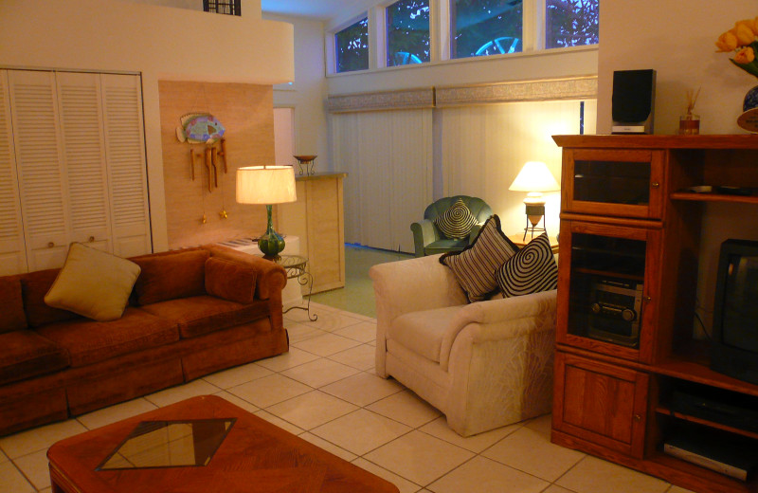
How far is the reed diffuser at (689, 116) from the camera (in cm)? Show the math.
Endpoints: (690, 89), (689, 134)
Physical size: about 19.3 cm
Apparent size = sqrt((690 - 689)^2 + (134 - 89)^2) = 45 px
Focal length: about 650 px
Distance from the camera = focal length * physical size / apparent size = 650 * 19.3 / 45 = 278.8 cm
